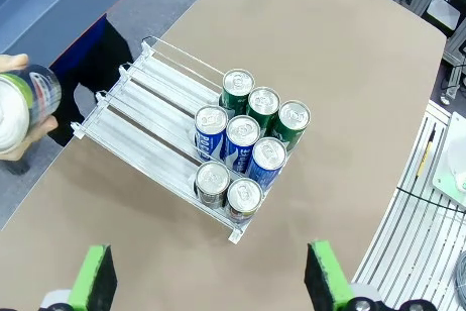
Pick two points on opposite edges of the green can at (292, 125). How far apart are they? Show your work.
Physical size ≈ 4.4 cm
Endpoints: (278, 118), (303, 131)
Apparent size = √((303 - 278)² + (131 - 118)²) = 28 px
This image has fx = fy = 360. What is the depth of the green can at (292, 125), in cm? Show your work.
Depth = focal length × physical size / apparent size = 360 × 4.4 / 28 = 56.6 cm
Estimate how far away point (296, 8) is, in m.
0.829
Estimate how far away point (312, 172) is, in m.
0.672
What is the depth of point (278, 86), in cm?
74.3
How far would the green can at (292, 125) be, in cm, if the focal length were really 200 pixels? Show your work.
Depth = focal length × physical size / apparent size = 200 × 4.4 / 28 = 31.4 cm
